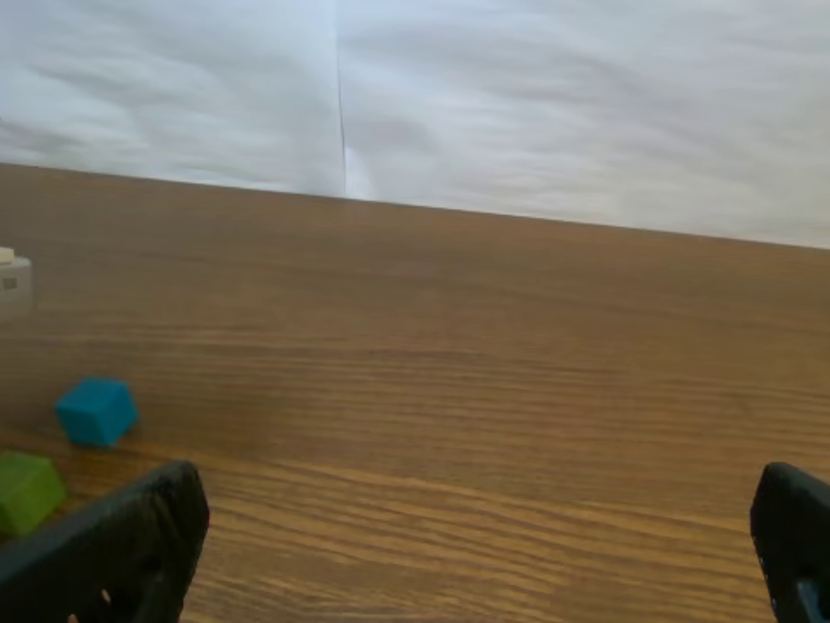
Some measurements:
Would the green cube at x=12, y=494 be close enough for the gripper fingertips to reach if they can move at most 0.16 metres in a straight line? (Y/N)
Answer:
N.
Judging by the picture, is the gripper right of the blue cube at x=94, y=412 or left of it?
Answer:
right
